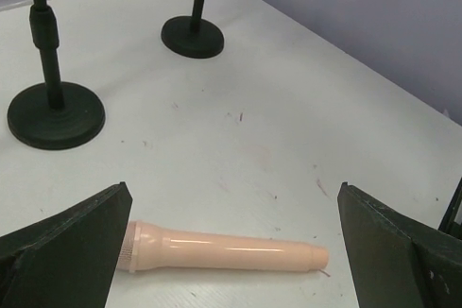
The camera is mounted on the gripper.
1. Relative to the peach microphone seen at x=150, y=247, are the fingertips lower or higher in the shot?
In the shot, the fingertips appear higher than the peach microphone seen at x=150, y=247.
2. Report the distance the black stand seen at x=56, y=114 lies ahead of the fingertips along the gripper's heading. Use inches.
The approach depth from the fingertips to the black stand seen at x=56, y=114 is about 9.2 inches.
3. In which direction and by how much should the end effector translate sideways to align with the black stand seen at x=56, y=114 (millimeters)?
Measured left/right from the fingertips, the black stand seen at x=56, y=114 sits 227 millimeters left.
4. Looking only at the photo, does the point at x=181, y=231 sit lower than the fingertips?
Yes.
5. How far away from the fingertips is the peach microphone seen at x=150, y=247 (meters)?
The gap from the gripper tips to the peach microphone seen at x=150, y=247 is around 0.224 meters.
